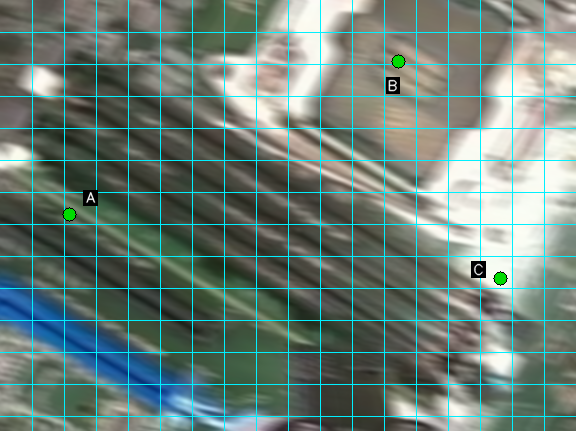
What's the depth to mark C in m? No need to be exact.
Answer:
0.25 metres
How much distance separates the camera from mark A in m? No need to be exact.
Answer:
0.24 metres
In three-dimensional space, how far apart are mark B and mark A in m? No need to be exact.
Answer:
0.11 metres
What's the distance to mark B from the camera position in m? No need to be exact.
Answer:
0.23 metres
